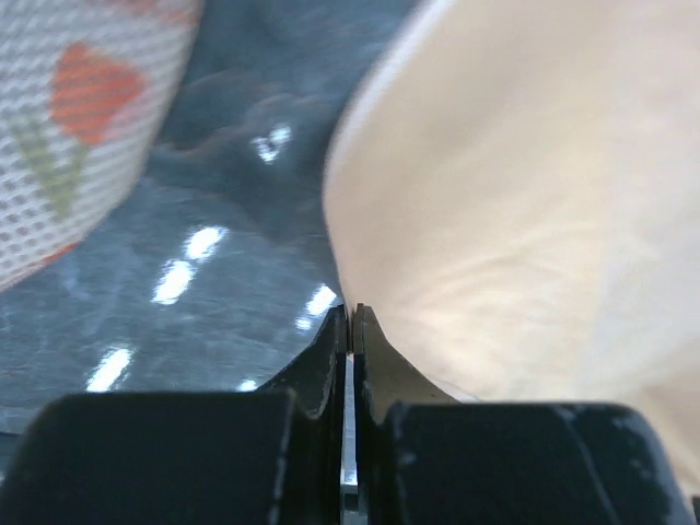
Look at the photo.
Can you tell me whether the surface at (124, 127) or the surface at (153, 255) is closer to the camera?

The surface at (124, 127).

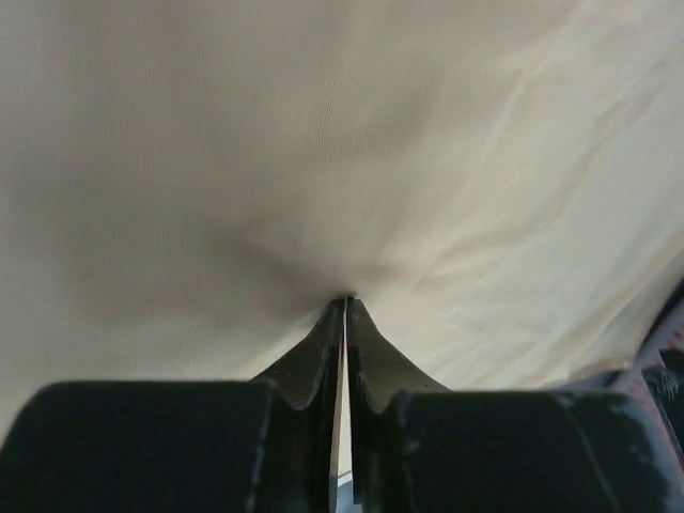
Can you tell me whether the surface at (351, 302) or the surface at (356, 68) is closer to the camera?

The surface at (356, 68).

